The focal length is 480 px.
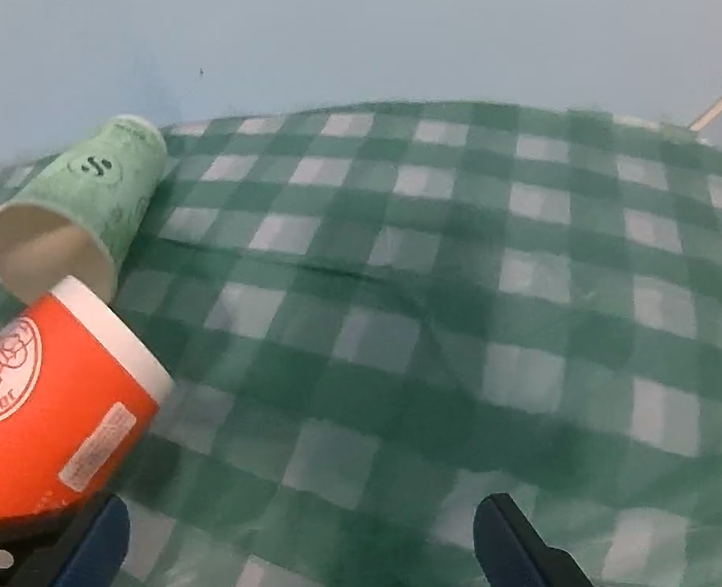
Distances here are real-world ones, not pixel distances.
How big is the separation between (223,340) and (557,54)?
11.20 inches

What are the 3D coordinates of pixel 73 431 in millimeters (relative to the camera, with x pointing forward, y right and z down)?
(123, -86, 39)

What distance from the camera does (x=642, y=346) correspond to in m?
0.19

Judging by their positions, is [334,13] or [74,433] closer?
[74,433]

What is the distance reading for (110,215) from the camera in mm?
232

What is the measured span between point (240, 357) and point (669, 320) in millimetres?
207

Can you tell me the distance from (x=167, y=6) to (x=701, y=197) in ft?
1.28

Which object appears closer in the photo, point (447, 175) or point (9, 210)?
point (9, 210)

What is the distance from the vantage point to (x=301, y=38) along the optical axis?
317mm

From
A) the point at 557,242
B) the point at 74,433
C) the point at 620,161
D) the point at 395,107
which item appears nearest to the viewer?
the point at 74,433

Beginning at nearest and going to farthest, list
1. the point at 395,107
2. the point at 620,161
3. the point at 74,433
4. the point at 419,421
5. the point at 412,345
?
the point at 74,433
the point at 419,421
the point at 412,345
the point at 620,161
the point at 395,107

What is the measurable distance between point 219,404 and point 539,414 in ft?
0.45

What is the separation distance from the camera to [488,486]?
16.4 centimetres

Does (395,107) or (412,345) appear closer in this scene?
(412,345)

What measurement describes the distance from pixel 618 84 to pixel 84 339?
352 millimetres

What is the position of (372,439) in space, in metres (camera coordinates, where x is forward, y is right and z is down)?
(0.183, 0.005, 0.056)

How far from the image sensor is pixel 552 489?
159mm

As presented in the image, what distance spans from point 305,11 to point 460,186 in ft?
0.54

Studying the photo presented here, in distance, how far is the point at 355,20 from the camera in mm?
301

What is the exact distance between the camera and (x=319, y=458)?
0.18 m

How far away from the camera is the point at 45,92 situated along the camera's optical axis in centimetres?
36.5

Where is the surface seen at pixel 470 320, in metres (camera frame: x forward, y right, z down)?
(0.214, 0.049, 0.011)

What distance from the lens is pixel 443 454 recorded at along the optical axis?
0.17 m
